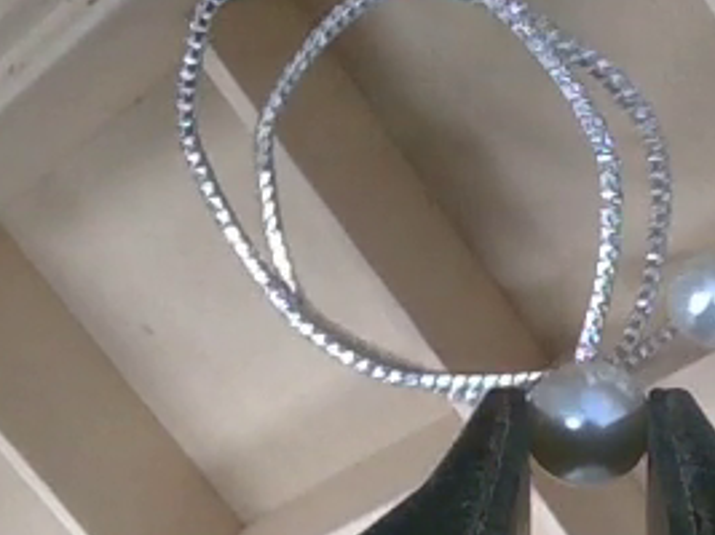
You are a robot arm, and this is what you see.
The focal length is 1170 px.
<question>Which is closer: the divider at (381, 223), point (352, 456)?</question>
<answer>the divider at (381, 223)</answer>
